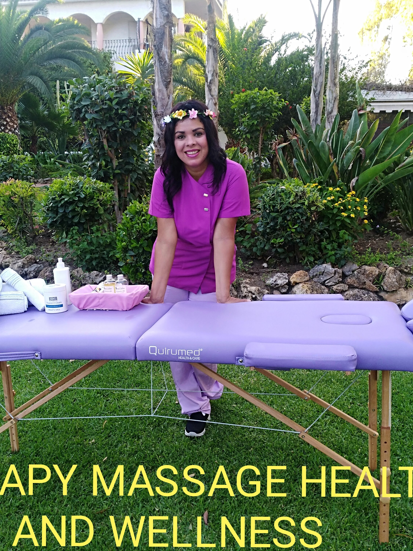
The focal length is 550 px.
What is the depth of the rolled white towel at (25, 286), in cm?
239.5
